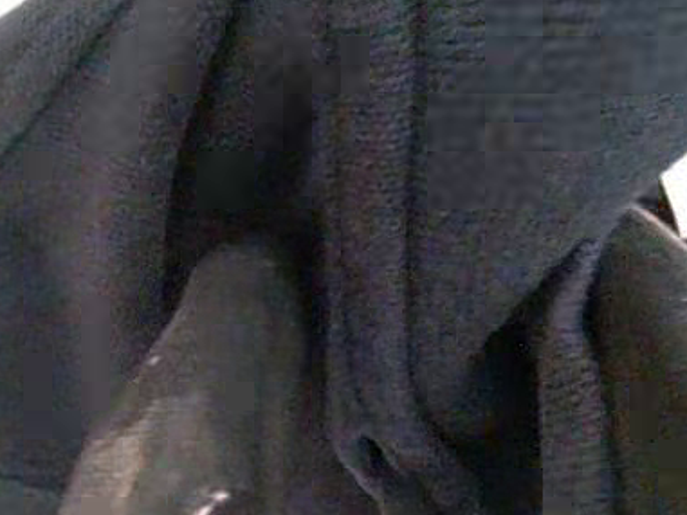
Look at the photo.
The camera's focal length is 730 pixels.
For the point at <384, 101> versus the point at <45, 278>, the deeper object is the point at <45, 278>.
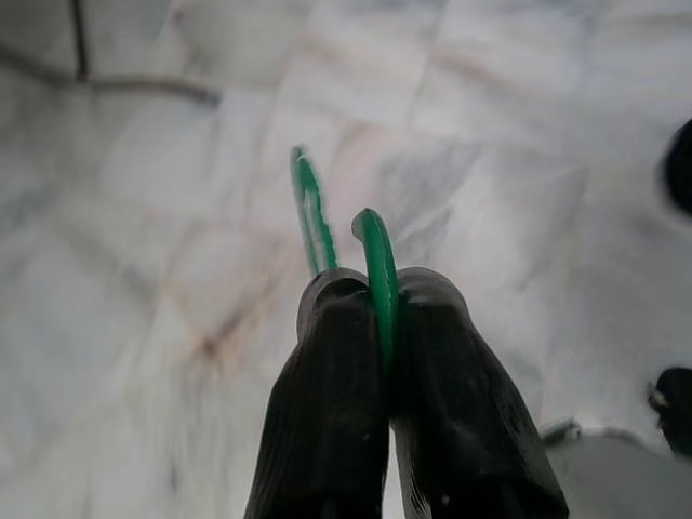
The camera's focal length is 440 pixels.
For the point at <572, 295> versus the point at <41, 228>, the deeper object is the point at <41, 228>.
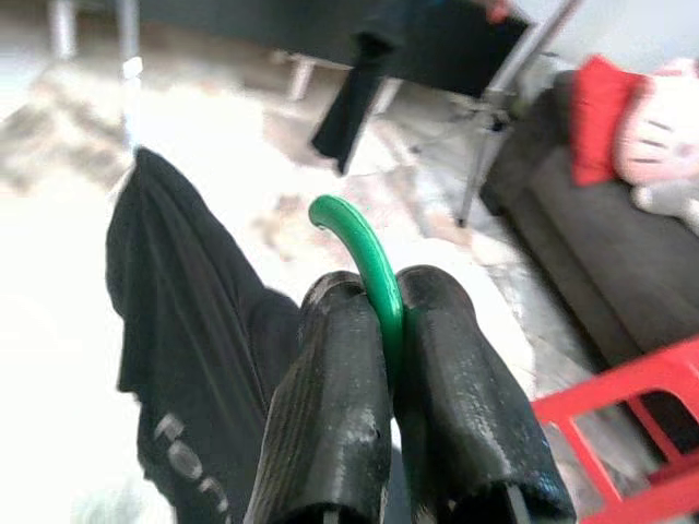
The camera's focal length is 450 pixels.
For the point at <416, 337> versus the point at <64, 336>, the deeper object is the point at <64, 336>.
